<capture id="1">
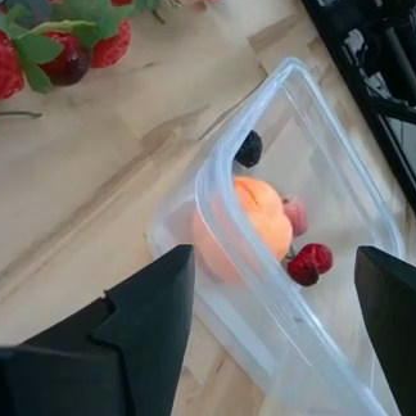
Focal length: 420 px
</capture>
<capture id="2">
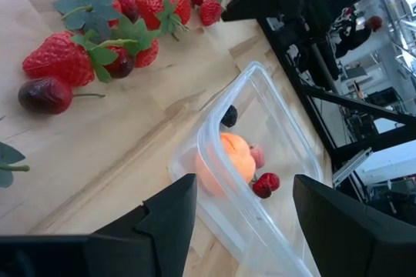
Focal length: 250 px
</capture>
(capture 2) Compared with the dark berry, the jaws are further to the right in the image.
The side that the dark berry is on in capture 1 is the left.
